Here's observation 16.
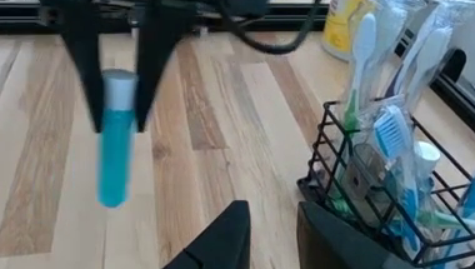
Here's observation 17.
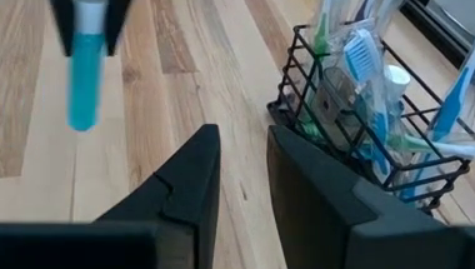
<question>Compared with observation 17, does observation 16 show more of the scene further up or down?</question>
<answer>up</answer>
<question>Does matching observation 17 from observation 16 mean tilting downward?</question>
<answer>yes</answer>
